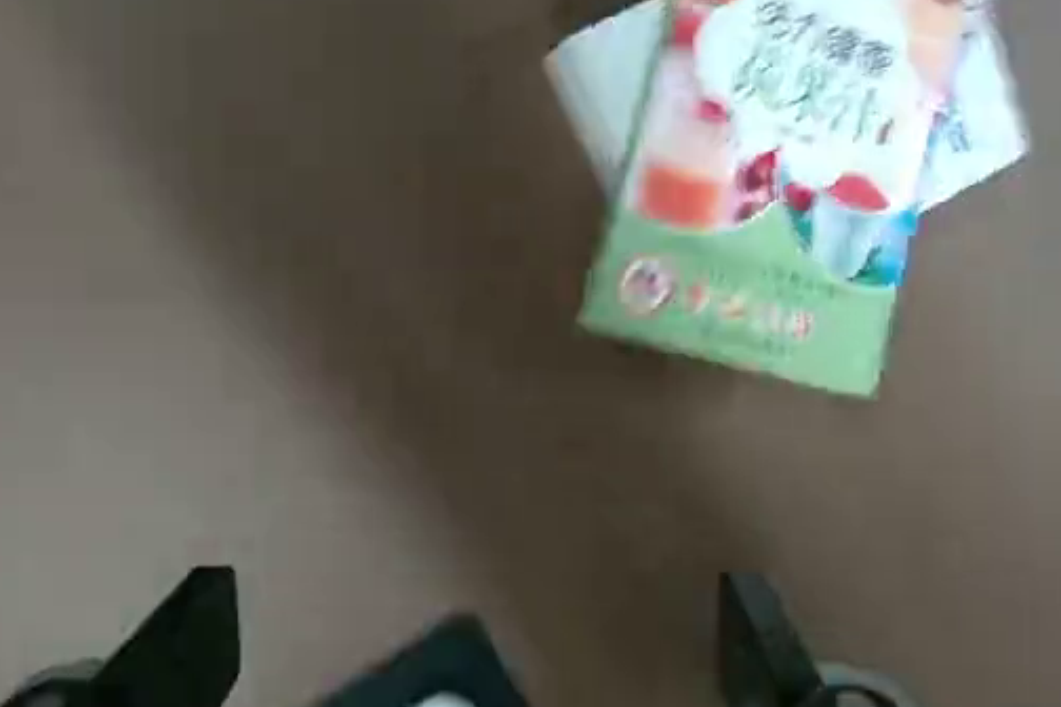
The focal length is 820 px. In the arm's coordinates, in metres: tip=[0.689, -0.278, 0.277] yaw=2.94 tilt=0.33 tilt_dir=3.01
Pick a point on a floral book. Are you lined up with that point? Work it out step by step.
Floral book: pixel (815, 19)
Where the gripper would land: (344, 358)
Gap right in the image ≈ 0.243 m
Gap up in the image ≈ 0.176 m
Image right, in the arm's axes = (cos(yaw), sin(yaw)) = (cos(2.94), sin(2.94)) = (-0.980, 0.200)
Image up, in the arm's axes = (-sin(yaw), cos(yaw)) = (-0.200, -0.980)
Move = gap right × image right + gap up × image up = 0.243 × (-0.980, 0.200) + 0.176 × (-0.200, -0.980) = (-0.273, -0.124) m
Goal = tip + move = (0.689, -0.278) + (-0.273, -0.124) = (0.416, -0.402) m
Distance to move = √((-0.273)² + (-0.124)²) = 0.300 m
Lined up (within 0.02 m)? 0.300 ≥ 0.02, so no
